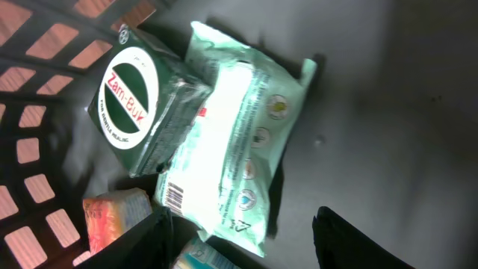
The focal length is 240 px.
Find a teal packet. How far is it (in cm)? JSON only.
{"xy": [236, 189], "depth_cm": 13.6}
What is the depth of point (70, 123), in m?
0.178
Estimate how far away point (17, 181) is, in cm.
15.8
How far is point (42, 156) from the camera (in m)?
0.173
